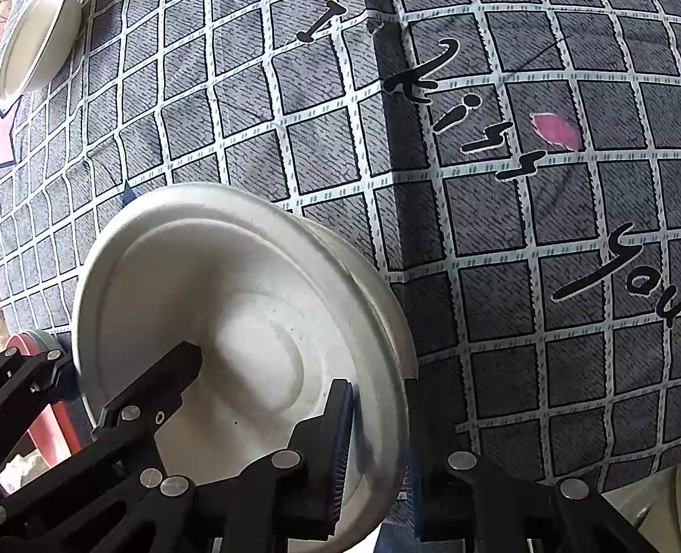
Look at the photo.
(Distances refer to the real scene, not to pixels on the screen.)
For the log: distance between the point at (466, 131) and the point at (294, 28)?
about 11.4 centimeters
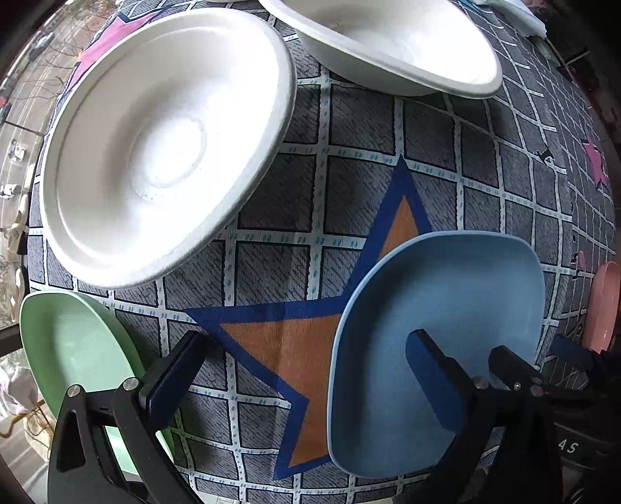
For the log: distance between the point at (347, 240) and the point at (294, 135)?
about 6.9 centimeters
